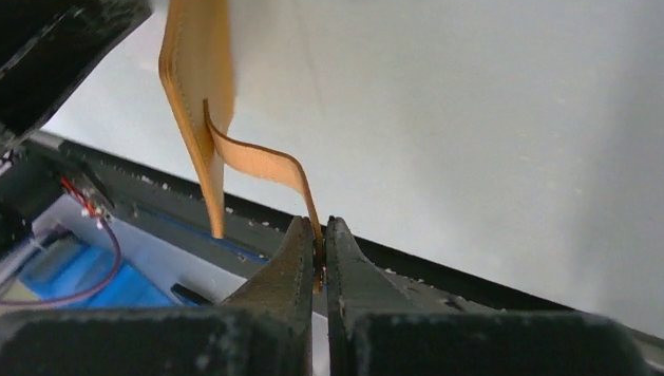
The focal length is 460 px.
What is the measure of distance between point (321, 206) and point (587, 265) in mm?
140

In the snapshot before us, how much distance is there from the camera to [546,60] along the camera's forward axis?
0.133m

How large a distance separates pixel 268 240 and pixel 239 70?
0.163 metres

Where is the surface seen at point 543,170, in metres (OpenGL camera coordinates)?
(0.076, 0.006, -0.164)

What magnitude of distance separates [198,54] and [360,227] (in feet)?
0.471

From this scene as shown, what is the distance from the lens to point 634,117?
0.432 feet

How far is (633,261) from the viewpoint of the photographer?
17.3 cm

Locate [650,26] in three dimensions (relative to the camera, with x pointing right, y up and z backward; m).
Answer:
(0.079, 0.040, -0.112)

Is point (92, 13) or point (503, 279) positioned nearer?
point (92, 13)

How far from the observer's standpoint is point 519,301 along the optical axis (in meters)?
0.235

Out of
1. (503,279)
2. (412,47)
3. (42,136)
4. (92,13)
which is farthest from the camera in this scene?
(42,136)

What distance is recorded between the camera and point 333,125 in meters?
0.207

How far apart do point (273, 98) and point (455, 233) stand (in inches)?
4.27

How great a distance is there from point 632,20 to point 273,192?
0.213 meters

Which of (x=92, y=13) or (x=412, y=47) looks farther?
(x=92, y=13)

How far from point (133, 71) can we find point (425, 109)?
186 millimetres

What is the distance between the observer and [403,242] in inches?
9.88

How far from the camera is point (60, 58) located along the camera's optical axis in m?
0.178

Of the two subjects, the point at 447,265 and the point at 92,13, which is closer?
the point at 92,13

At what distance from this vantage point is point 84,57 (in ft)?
0.608

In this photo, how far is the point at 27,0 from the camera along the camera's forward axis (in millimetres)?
158

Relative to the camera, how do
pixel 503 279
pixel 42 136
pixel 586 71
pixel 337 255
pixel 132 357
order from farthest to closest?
pixel 42 136
pixel 503 279
pixel 586 71
pixel 337 255
pixel 132 357

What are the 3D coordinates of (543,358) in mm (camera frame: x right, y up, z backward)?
(15, -12, -33)
